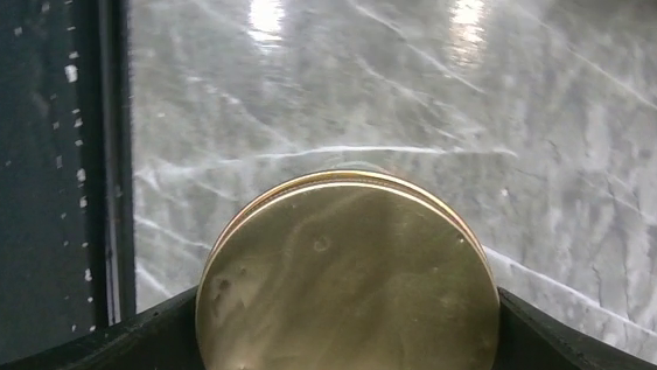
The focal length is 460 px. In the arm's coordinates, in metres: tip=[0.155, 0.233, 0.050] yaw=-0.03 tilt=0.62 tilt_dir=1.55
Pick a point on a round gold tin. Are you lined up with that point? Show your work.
Round gold tin: pixel (347, 318)
Where the gripper would land if it went straight down: (348, 297)
Gap right in the image ≈ 0.001 m
Gap up in the image ≈ 0.009 m, after correcting for the viewing angle (in raw pixels, the point is below the landing spot)
Image right, in the arm's axes = (cos(yaw), sin(yaw)) = (cos(-0.03), sin(-0.03)) = (1.000, -0.030)
Image up, in the arm's axes = (-sin(yaw), cos(yaw)) = (0.030, 1.000)
Move = gap right × image right + gap up × image up = 0.001 × (1.000, -0.030) + 0.009 × (0.030, 1.000) = (0.001, 0.009) m
Target = tip + move = (0.155, 0.233) + (0.001, 0.009) = (0.156, 0.242) m
Length of the move = √(0.001² + 0.009²) = 0.009 m
Lined up (within 0.02 m)? 0.009 < 0.02, so yes
